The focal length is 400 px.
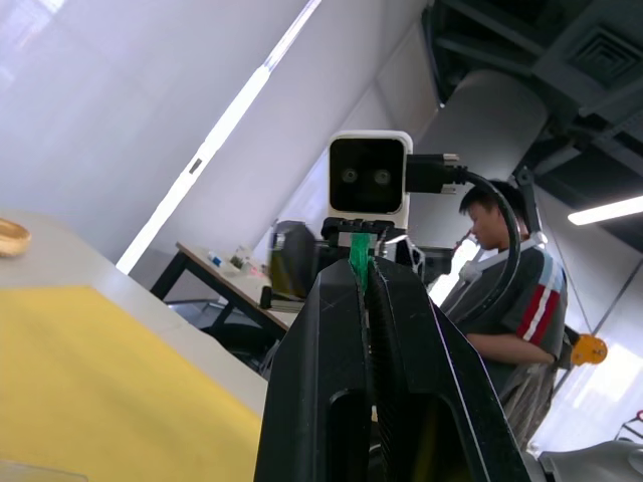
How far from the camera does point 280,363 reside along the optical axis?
2.57 inches

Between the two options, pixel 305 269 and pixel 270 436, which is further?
pixel 305 269

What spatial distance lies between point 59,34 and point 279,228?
0.997 meters

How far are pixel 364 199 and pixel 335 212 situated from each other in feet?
0.061

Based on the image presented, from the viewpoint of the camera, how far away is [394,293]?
0.246 ft

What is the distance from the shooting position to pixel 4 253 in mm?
568

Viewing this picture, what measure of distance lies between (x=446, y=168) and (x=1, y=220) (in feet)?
2.179

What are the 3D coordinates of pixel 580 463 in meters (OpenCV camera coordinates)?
(0.202, 0.179, 0.305)

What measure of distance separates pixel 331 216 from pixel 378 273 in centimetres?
14.9

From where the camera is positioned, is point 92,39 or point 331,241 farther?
point 92,39

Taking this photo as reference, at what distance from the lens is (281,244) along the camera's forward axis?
14.7 cm

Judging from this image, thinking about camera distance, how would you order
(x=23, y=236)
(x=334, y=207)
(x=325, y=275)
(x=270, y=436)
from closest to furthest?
(x=270, y=436)
(x=325, y=275)
(x=334, y=207)
(x=23, y=236)

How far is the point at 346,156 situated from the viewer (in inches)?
8.71

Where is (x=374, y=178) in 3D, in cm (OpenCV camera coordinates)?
(2.9, -3.2, 22.1)

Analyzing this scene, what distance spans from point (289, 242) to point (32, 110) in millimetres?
1004

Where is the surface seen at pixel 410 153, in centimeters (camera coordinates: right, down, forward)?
(4.8, -4.5, 21.7)

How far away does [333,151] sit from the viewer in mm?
222

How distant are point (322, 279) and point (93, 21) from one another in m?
1.090

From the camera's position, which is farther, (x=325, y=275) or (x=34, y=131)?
(x=34, y=131)

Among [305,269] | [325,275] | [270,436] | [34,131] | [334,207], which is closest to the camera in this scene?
[270,436]

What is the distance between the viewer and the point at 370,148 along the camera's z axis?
21.7cm

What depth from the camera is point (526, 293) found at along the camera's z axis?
122.1 cm

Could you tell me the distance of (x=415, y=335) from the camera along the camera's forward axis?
2.58 inches
